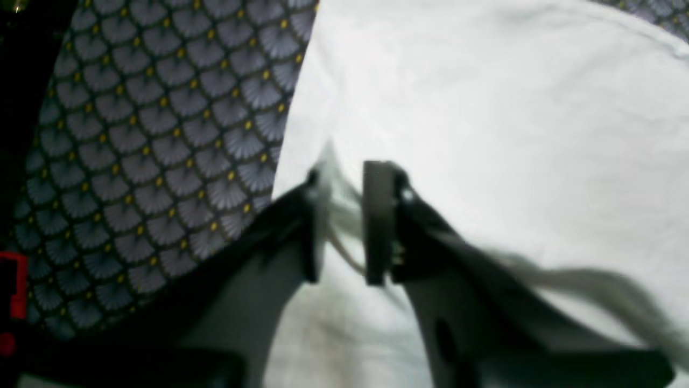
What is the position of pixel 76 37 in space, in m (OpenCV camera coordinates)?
(-0.232, -0.135, 0.243)

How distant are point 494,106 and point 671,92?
120mm

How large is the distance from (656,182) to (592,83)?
81 millimetres

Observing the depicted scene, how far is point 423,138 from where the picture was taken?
0.211 m

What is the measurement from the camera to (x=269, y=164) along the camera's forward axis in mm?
225

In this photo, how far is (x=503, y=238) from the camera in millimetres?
204

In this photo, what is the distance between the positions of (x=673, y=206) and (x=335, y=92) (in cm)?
24.8

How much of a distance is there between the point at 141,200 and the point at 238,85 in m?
0.119

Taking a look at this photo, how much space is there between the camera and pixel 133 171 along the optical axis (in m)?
0.232

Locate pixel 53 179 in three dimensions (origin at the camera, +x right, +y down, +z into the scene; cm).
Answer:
(-24.5, -1.5, 23.7)

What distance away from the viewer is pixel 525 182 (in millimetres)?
205

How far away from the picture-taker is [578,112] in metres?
0.202

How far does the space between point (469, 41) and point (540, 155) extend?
0.096 meters

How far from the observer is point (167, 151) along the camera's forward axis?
0.231 meters

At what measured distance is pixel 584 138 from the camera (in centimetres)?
20.2

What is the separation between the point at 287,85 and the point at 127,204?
0.159 meters

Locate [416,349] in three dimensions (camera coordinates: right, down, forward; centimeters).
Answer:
(4.7, 10.7, 20.4)

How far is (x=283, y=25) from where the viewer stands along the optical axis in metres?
0.226
